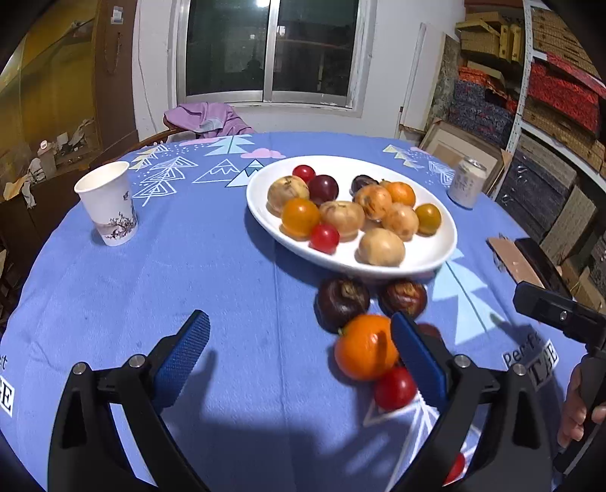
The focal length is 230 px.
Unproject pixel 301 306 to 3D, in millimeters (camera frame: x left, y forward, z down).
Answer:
(-2, 186, 46)

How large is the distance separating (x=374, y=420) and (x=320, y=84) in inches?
62.50

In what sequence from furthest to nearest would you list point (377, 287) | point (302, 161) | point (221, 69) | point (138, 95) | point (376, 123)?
1. point (376, 123)
2. point (221, 69)
3. point (138, 95)
4. point (302, 161)
5. point (377, 287)

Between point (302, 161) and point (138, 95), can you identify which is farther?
point (138, 95)

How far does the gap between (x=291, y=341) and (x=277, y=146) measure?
1.387 ft

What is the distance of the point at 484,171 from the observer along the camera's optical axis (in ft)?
1.030

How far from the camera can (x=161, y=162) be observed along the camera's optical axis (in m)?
0.388

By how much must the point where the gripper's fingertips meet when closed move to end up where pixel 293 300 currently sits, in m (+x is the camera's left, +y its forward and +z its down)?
(0.005, 0.060, 0.007)

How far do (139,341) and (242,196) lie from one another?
0.738ft

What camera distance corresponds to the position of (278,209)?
24.9 cm

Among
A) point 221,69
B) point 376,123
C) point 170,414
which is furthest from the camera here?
point 376,123

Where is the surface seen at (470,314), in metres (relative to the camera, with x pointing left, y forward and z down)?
(-0.177, 0.186, 0.067)

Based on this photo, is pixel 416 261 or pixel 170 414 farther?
pixel 416 261

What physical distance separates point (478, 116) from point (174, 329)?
1724 mm

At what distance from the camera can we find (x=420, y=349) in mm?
77

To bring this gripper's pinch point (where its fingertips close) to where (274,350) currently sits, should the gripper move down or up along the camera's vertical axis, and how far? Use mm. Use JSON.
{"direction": "down", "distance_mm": 38}

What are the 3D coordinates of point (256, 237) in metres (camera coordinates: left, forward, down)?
(0.045, 0.243, -0.012)

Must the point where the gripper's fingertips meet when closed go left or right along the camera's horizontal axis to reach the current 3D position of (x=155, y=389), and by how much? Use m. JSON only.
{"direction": "left", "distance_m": 0.048}

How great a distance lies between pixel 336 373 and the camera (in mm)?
146

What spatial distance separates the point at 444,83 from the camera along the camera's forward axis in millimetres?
1065

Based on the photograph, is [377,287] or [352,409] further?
[377,287]

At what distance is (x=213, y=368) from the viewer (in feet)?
0.454

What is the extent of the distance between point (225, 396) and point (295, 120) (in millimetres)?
1419

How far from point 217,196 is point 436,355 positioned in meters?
0.309

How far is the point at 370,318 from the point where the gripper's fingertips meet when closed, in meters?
0.046

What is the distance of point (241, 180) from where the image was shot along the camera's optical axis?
0.343 metres

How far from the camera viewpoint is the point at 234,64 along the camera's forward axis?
1.030 meters
